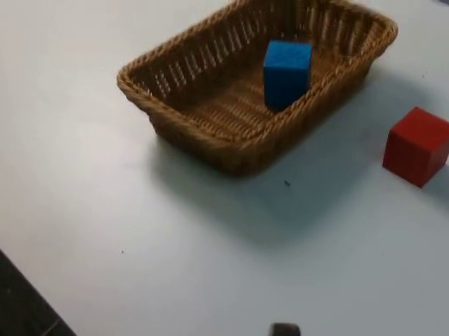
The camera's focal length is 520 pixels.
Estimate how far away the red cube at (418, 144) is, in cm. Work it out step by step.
Physical size ≈ 6.9 cm
Endpoints: (402, 177), (433, 115)
Size in pixels = sqrt((433 - 402)^2 + (177 - 115)^2) = 69 px
Depth = focal length * physical size / size in pixels = 520 * 6.9 / 69 = 52.0 cm
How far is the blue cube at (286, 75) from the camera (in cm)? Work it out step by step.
Physical size ≈ 5.2 cm
Endpoints: (263, 75), (310, 75)
Size in pixels = 310 - 263 = 47 px
Depth = focal length * physical size / size in pixels = 520 * 5.2 / 47 = 57.5 cm
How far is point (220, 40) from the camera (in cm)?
64.9
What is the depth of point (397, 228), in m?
0.51
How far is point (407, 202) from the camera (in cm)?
53.1
